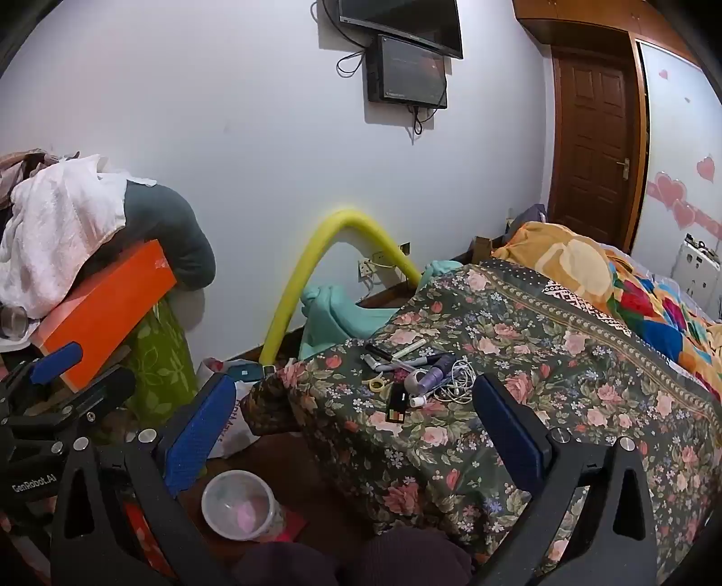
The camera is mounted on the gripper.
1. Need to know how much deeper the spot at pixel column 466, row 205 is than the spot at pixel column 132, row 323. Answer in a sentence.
Seen from the camera, the spot at pixel column 466, row 205 lies further off than the spot at pixel column 132, row 323 by about 118.3 centimetres.
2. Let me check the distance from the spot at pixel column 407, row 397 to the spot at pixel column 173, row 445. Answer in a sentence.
Taking depth into account, the spot at pixel column 407, row 397 and the spot at pixel column 173, row 445 are 35.5 centimetres apart.
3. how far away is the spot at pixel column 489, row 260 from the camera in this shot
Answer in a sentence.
Seen from the camera, the spot at pixel column 489, row 260 lies at a depth of 67.1 centimetres.
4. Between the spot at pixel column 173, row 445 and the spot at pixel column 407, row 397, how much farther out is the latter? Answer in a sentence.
Compared with the spot at pixel column 173, row 445, the spot at pixel column 407, row 397 is farther from the lens by 31.3 centimetres.
